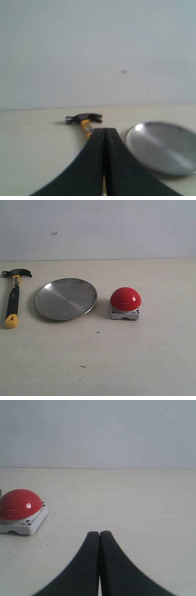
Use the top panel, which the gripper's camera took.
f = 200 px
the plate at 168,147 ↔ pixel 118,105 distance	271 mm.
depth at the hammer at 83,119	592 mm.
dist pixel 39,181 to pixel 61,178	370 mm.
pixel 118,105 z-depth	731 mm.
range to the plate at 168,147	498 mm.
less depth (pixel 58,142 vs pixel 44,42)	Pixel 58,142.
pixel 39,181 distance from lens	400 mm.
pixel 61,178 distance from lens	70 mm.
